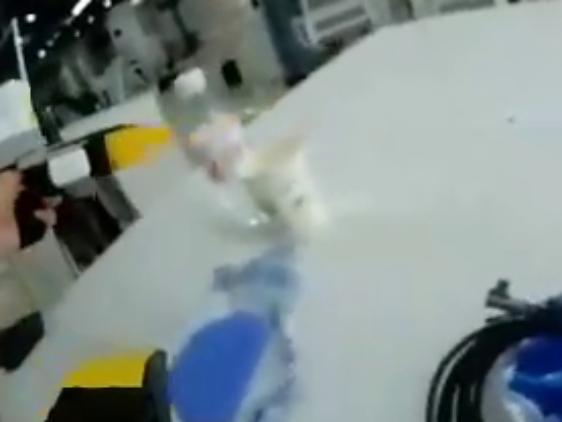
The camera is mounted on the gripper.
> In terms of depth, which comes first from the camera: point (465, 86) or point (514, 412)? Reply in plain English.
Between point (465, 86) and point (514, 412), the lens is nearest to point (514, 412).
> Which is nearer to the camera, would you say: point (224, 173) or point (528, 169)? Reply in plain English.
Measured from the camera, the closer of point (224, 173) and point (528, 169) is point (528, 169).
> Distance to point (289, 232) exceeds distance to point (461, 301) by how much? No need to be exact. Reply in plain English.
Along the optical axis, point (289, 232) lies beyond point (461, 301) by 15 cm.
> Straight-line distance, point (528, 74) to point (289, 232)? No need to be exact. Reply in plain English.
In the real scene, point (528, 74) and point (289, 232) are separated by 38 cm, point to point.
